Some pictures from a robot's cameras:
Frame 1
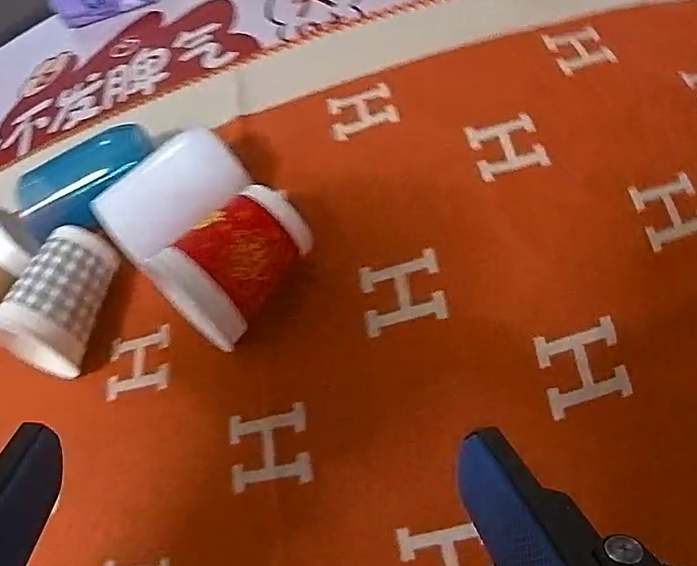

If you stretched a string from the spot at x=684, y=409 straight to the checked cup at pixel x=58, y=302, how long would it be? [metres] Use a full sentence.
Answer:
The Euclidean distance from the spot at x=684, y=409 to the checked cup at pixel x=58, y=302 measures 0.374 m.
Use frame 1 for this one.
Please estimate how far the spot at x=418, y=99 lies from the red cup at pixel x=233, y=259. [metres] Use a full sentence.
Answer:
The direct distance between the spot at x=418, y=99 and the red cup at pixel x=233, y=259 works out to 0.191 m.
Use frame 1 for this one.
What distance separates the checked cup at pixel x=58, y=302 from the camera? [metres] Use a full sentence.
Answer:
The z-distance from the camera to the checked cup at pixel x=58, y=302 is 0.321 m.
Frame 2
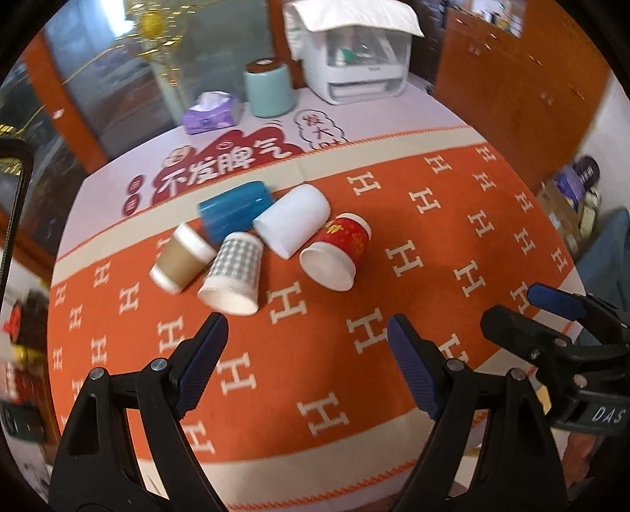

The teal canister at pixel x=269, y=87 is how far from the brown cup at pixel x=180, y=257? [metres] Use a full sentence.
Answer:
Between the brown cup at pixel x=180, y=257 and the teal canister at pixel x=269, y=87, the distance is 0.421 m.
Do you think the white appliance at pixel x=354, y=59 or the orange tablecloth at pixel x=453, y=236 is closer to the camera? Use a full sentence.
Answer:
Between the orange tablecloth at pixel x=453, y=236 and the white appliance at pixel x=354, y=59, the nearer to the camera turns out to be the orange tablecloth.
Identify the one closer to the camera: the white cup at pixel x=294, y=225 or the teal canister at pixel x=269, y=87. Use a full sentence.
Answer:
Measured from the camera, the closer of the white cup at pixel x=294, y=225 and the teal canister at pixel x=269, y=87 is the white cup.
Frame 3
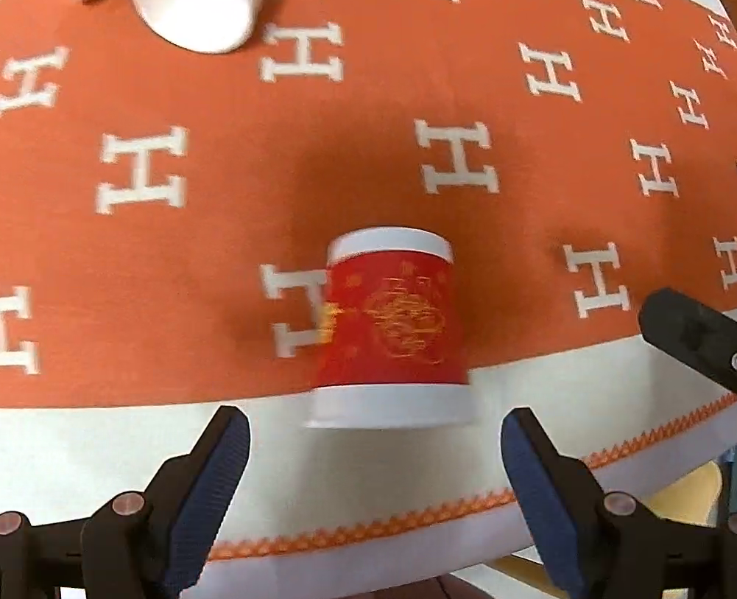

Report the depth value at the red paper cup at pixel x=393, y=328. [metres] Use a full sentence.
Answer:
The camera depth at the red paper cup at pixel x=393, y=328 is 0.168 m.
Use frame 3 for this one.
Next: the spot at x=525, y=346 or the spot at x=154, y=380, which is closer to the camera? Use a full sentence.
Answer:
Comparing the spot at x=525, y=346 with the spot at x=154, y=380, the nearer to the camera is the spot at x=154, y=380.
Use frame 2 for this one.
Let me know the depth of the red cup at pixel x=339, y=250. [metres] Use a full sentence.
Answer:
Looking through the camera, the red cup at pixel x=339, y=250 is about 0.269 m away.
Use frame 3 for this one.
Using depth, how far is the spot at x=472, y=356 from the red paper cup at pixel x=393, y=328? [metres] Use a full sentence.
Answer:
The red paper cup at pixel x=393, y=328 lies at a distance from the spot at x=472, y=356 of about 0.085 m.
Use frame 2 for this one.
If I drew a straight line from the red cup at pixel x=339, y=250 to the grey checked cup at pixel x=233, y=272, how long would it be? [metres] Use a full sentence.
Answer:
Going straight from the red cup at pixel x=339, y=250 to the grey checked cup at pixel x=233, y=272 covers 0.122 m.
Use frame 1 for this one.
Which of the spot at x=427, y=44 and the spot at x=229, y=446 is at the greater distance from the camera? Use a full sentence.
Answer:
Of the two, the spot at x=427, y=44 and the spot at x=229, y=446, the farther is the spot at x=427, y=44.
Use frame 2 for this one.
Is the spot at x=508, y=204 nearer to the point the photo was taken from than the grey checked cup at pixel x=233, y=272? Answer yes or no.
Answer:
No
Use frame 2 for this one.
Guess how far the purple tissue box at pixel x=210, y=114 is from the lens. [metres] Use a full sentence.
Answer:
The depth of the purple tissue box at pixel x=210, y=114 is 0.490 m.
